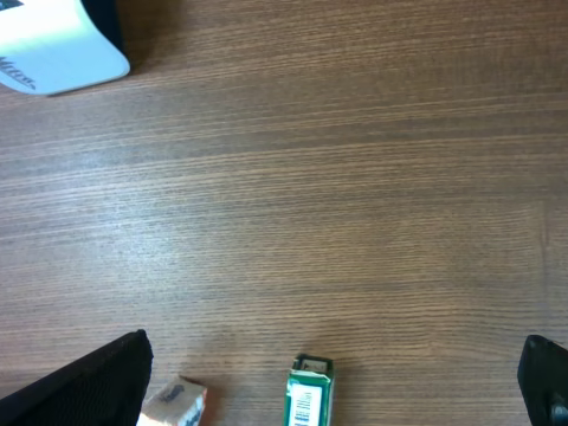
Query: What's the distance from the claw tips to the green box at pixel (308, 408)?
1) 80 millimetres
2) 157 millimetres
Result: 2
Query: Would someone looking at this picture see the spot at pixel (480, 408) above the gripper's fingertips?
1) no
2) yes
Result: 1
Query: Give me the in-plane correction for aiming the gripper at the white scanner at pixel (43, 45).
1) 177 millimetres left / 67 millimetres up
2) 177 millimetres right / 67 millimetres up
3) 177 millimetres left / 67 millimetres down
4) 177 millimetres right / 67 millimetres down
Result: 1
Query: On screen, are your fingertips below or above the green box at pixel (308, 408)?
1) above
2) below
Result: 1
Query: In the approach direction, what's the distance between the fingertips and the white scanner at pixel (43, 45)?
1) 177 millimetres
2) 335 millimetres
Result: 1
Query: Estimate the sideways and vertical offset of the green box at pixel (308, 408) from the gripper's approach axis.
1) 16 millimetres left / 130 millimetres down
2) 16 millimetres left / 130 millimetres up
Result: 1
